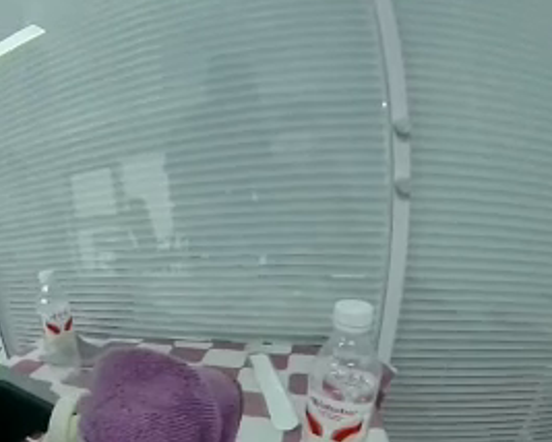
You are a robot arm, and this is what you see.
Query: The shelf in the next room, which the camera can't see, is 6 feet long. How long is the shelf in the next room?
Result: The shelf in the next room is 6 feet long.
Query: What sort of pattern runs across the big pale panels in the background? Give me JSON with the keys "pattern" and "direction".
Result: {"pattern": "stripes", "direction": "horizontal"}
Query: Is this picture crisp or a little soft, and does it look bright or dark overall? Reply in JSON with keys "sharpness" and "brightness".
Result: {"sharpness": "a little soft", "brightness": "bright"}
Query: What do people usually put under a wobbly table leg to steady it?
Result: A folded piece of paper or cardboard
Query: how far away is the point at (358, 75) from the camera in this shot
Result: Its depth is about 641mm.
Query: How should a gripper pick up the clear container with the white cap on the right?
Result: Grip it gently around the body and keep it upright so the thin plastic doesn't get squashed.
